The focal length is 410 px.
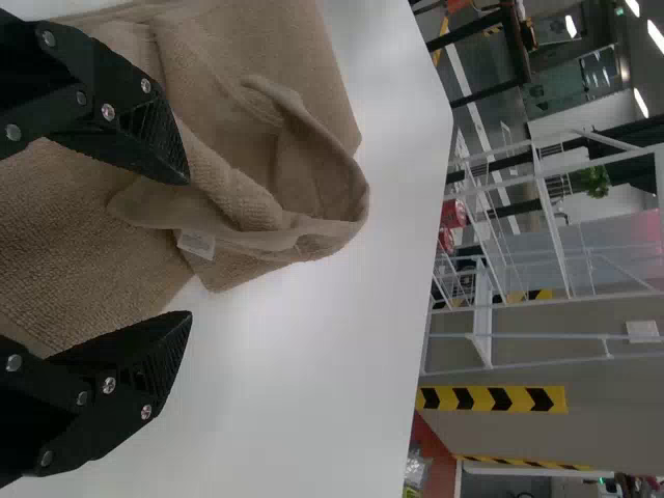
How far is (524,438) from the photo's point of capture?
7.417 ft

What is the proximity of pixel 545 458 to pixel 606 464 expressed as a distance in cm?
30.0

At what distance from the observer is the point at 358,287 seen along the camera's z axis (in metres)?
0.47

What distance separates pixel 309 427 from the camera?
0.35 m

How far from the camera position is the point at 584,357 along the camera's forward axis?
6.325ft

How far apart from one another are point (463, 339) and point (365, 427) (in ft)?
6.93

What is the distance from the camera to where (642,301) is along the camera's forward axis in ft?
6.67

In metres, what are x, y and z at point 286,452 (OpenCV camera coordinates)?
(-0.040, 0.166, 0.326)

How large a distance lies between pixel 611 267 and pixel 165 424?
8.234 ft

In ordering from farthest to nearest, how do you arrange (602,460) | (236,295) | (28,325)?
(602,460) > (236,295) > (28,325)

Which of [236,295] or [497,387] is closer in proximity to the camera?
[236,295]

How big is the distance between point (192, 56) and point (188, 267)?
149 millimetres

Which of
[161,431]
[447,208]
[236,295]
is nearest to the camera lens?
[161,431]

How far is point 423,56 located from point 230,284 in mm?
800

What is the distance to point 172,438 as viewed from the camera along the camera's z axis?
0.815 feet

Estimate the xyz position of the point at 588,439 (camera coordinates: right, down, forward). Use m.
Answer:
(1.296, 0.995, 2.082)

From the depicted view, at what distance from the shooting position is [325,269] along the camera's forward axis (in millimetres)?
424

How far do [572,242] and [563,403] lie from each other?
103.8cm

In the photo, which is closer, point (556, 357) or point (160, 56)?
point (160, 56)

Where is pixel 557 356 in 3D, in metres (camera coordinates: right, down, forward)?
(1.125, 0.561, 2.066)

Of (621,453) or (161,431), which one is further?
(621,453)

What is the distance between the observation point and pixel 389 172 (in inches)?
24.17

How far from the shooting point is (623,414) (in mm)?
1849
